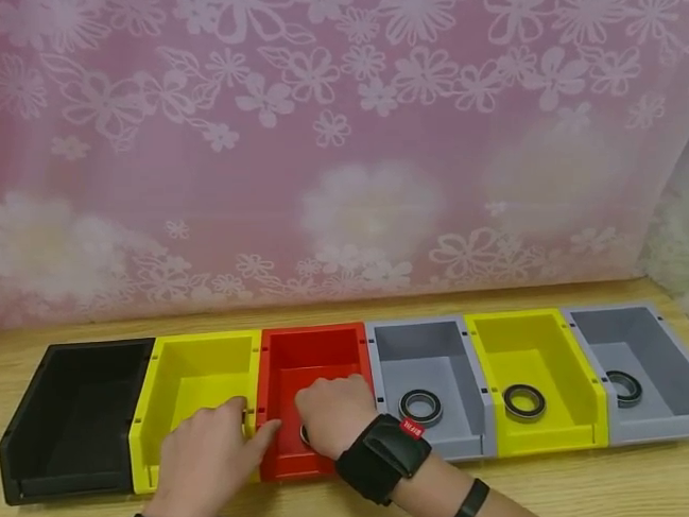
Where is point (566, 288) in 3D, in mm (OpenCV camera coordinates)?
(350, 53, 782)

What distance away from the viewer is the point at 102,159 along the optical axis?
56.1cm

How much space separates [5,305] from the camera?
2.289 ft

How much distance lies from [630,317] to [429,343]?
0.272 metres

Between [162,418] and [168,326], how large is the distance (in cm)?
18.7

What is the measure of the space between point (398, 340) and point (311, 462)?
0.184 metres

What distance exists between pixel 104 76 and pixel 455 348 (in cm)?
49.8

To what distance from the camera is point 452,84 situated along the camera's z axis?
50.5cm

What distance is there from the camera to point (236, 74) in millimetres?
496

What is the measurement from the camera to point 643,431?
0.526 metres

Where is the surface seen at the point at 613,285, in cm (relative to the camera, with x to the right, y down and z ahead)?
(42.4, 4.7, 77.8)

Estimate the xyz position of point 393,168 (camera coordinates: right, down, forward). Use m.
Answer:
(0.055, -0.111, 0.576)

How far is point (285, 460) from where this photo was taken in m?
0.521

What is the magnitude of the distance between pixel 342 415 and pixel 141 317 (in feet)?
1.375

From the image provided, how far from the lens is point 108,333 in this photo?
28.78 inches

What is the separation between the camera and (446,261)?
0.679 m

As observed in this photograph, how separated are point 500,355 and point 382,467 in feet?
1.011

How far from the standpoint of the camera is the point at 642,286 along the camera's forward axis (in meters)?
0.759
